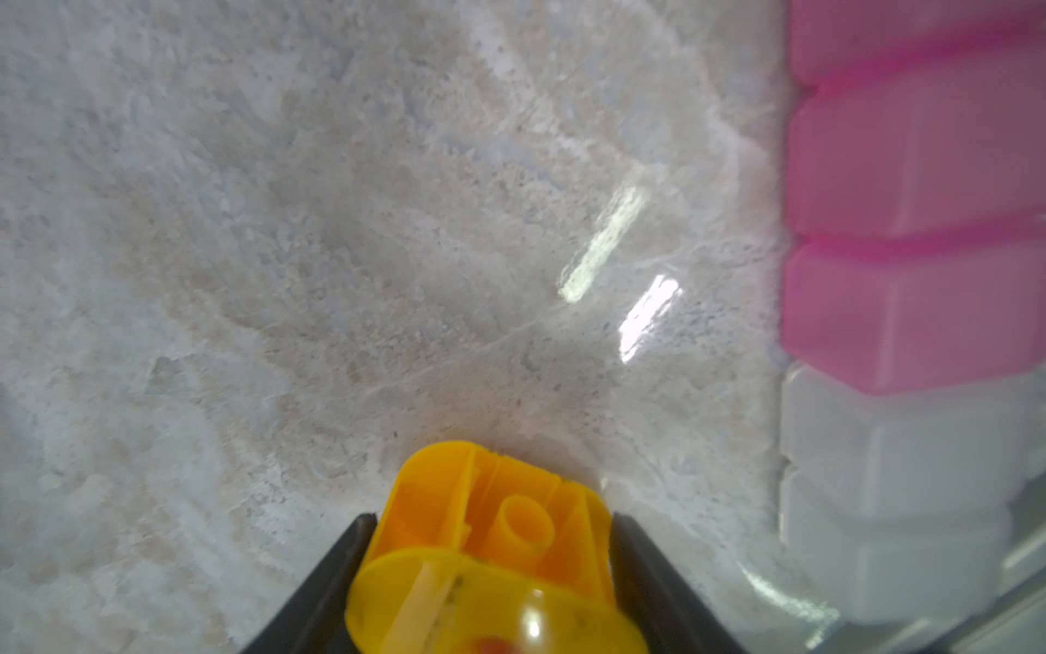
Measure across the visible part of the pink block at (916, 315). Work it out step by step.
Real size ~ 2.7 cm
Endpoints: (910, 240), (923, 388)
Size in pixels = sqrt((923 - 910)**2 + (388 - 240)**2) = 149 px
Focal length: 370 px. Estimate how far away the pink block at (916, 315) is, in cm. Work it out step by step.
Distance = focal length * real size / size in pixels = 370 * 2.7 / 149 = 6.7 cm
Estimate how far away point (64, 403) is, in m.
0.111
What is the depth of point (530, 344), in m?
0.096
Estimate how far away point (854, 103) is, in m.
0.067
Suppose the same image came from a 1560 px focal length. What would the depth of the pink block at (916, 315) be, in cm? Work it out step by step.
Distance = focal length * real size / size in pixels = 1560 * 2.7 / 149 = 28.3 cm
